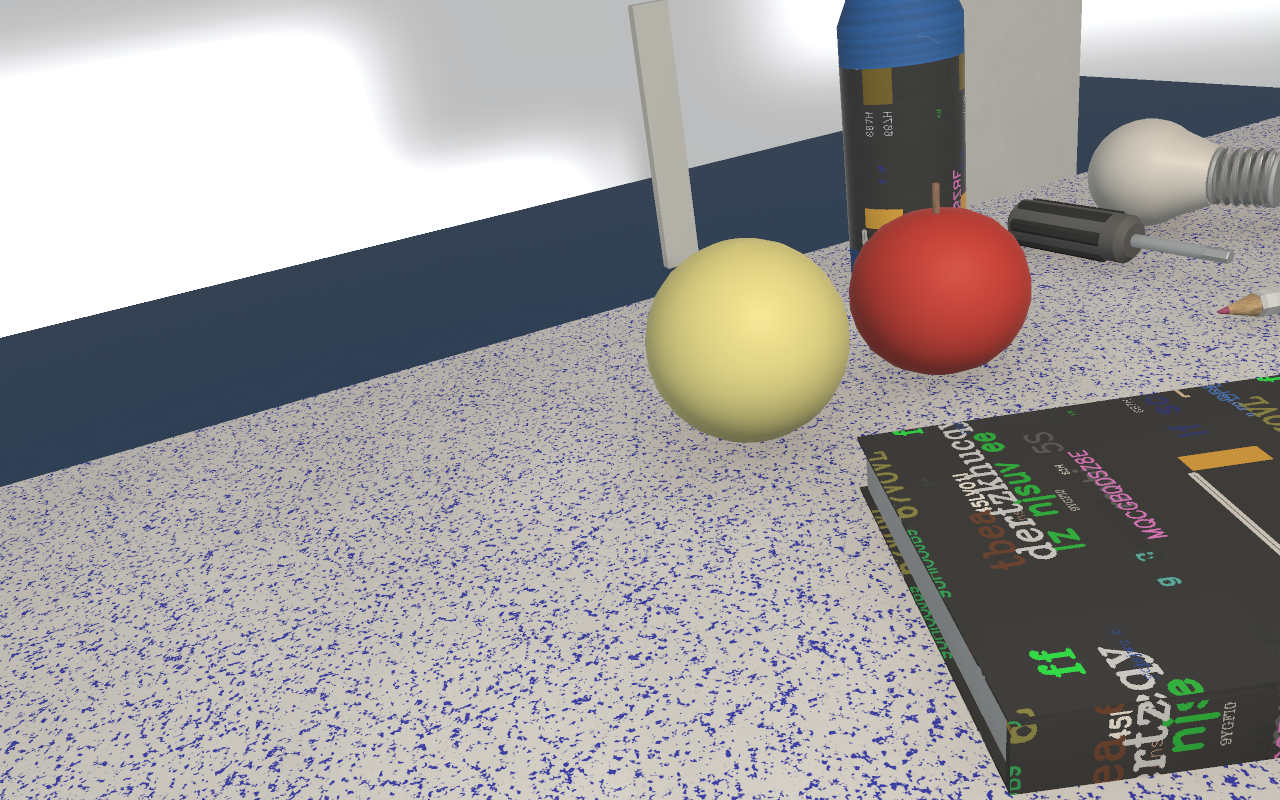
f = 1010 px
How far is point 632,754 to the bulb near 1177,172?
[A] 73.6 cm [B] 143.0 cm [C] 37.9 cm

[C]

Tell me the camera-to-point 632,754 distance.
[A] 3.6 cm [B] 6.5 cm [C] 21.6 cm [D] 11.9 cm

[C]

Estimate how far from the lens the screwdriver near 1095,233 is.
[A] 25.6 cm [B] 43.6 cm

[B]

